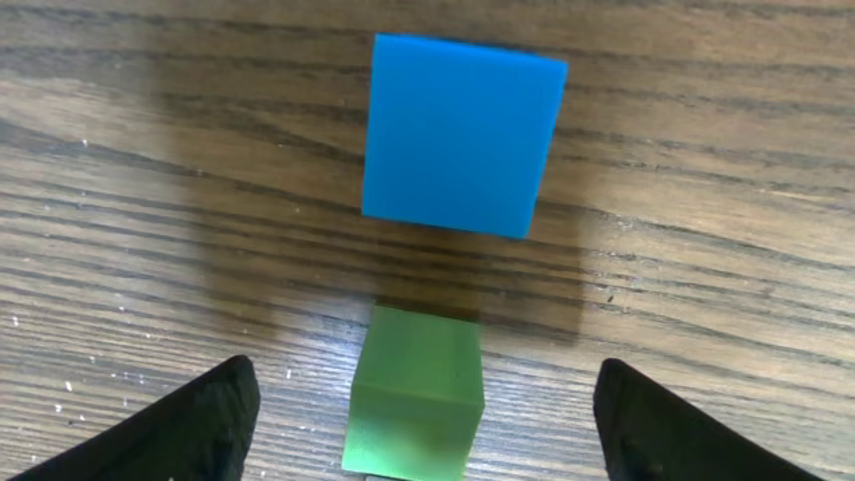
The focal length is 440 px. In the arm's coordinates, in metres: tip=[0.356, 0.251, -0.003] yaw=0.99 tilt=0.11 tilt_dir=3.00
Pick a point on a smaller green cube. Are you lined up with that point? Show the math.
Smaller green cube: pixel (416, 409)
Going straight down, the gripper lands at: (426, 379)
Gap right in the image ≈ -0.002 m
Gap up in the image ≈ 0.005 m, after correcting for the viewing angle (in raw pixels, the point is below the landing spot)
Image right, in the arm's axes = (cos(yaw), sin(yaw)) = (cos(0.99), sin(0.99)) = (0.549, 0.836)
Image up, in the arm's axes = (-sin(yaw), cos(yaw)) = (-0.836, 0.549)
Move = gap right * image right + gap up * image up = -0.002 * (0.549, 0.836) + 0.005 * (-0.836, 0.549) = (-0.005, 0.001) m
Target = tip + move = (0.356, 0.251) + (-0.005, 0.001) = (0.351, 0.252) m
Distance to move = sqrt((-0.005)^2 + 0.001^2) = 0.005 m
Lined up (within 0.02 m)? 0.005 < 0.02, so yes
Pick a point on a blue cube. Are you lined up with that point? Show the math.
Blue cube: pixel (465, 134)
Going straight down, the gripper lands at: (426, 379)
Gap right in the image ≈ 0.005 m
Gap up in the image ≈ 0.056 m
Image right, in the arm's axes = (cos(yaw), sin(yaw)) = (cos(0.99), sin(0.99)) = (0.549, 0.836)
Image up, in the arm's axes = (-sin(yaw), cos(yaw)) = (-0.836, 0.549)
Move = gap right * image right + gap up * image up = 0.005 * (0.549, 0.836) + 0.056 * (-0.836, 0.549) = (-0.044, 0.035) m
Target = tip + move = (0.356, 0.251) + (-0.044, 0.035) = (0.312, 0.286) m
Distance to move = sqrt((-0.044)^2 + 0.035^2) = 0.056 m
Lined up (within 0.02 m)? 0.056 >= 0.02, so no
